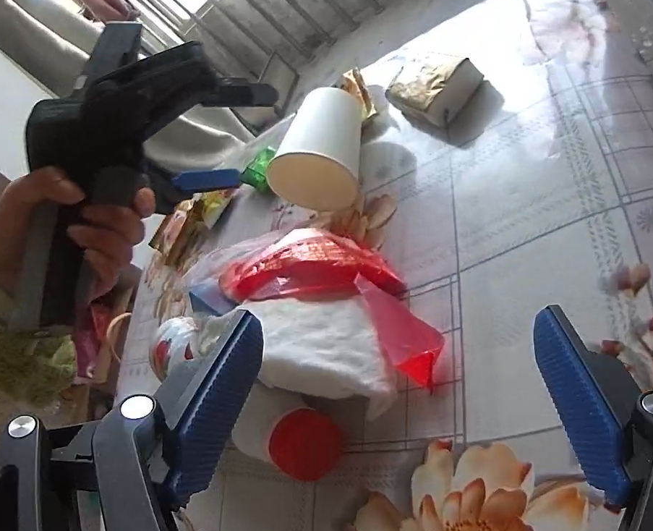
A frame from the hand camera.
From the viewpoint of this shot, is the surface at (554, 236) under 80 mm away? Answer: nope
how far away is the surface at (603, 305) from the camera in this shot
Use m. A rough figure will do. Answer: 0.16 m
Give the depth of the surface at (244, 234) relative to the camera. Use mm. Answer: 454 mm
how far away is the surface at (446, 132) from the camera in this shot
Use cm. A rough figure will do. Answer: 30 cm
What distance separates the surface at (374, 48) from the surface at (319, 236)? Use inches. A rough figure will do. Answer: 64 in
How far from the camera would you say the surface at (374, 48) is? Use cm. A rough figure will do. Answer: 163 cm
